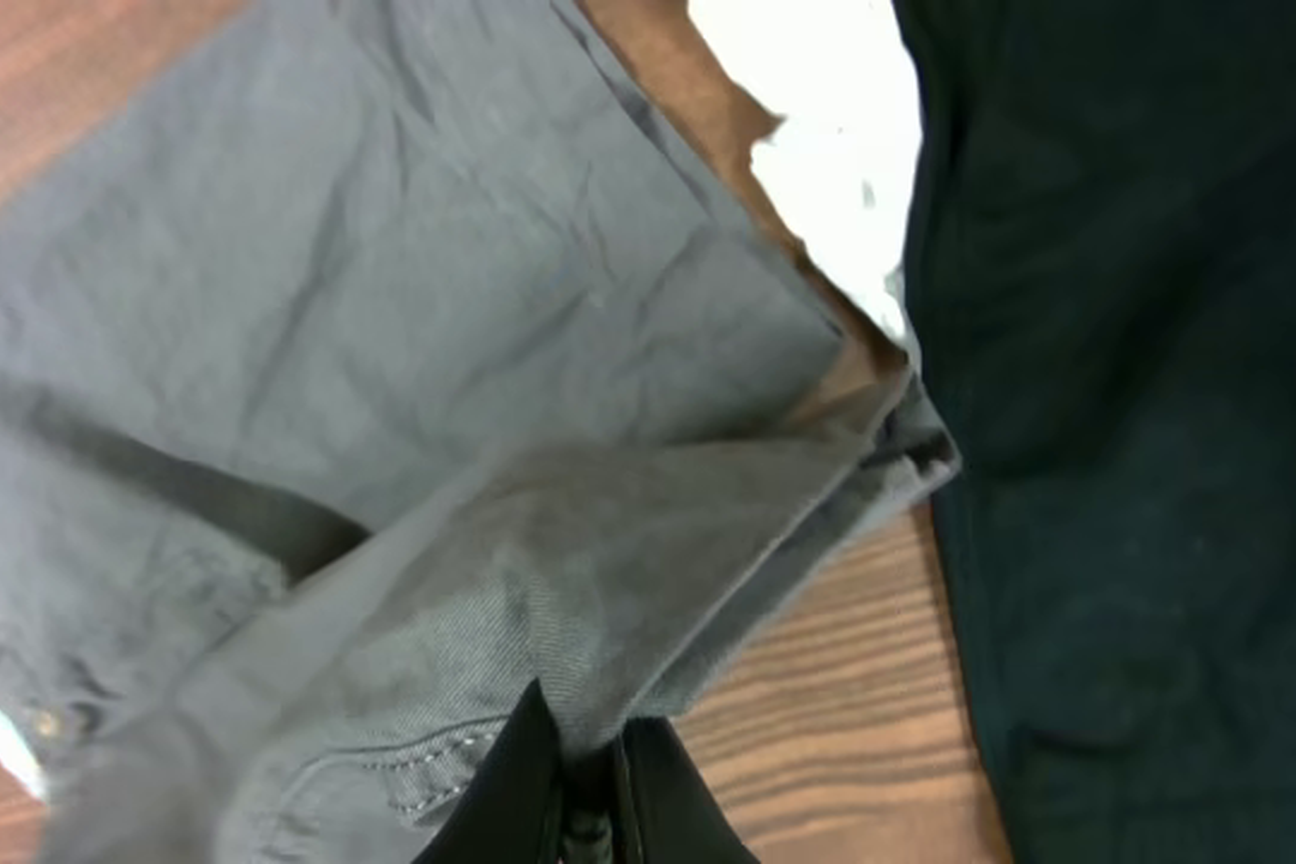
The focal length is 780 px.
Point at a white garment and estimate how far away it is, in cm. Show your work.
Position in the image: (814, 56)
Edge pixels: (765, 189), (919, 128)
Apparent span = sqrt((919 - 765)^2 + (189 - 128)^2) = 166 px
Real span ≈ 6.0 cm
Distance = focal length * real span / apparent span = 780 * 6.0 / 166 = 28.2 cm
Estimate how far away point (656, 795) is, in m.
0.063
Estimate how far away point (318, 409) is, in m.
0.378
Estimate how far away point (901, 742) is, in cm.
34.9
